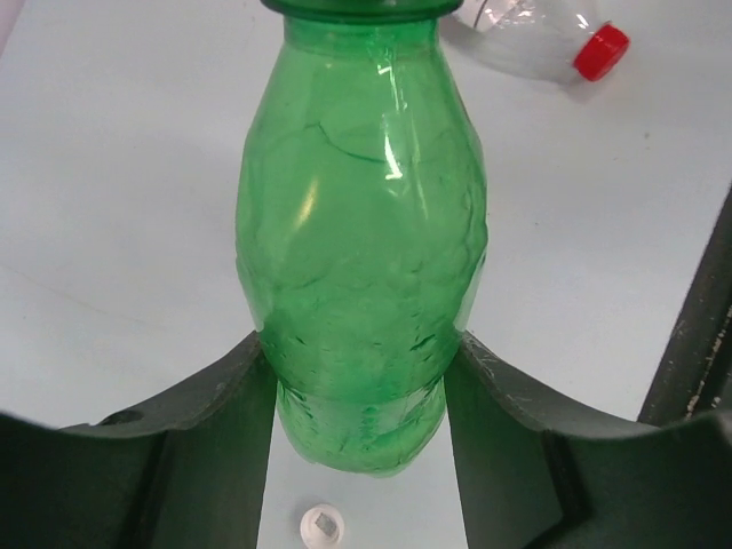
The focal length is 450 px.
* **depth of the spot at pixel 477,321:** 31.1 centimeters.
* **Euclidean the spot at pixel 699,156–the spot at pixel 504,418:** 29.5 centimeters.
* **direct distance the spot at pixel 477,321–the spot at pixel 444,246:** 23.3 centimeters.
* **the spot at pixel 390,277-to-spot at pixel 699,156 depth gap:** 19.8 centimeters.
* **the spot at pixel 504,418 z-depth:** 8.3 centimeters.
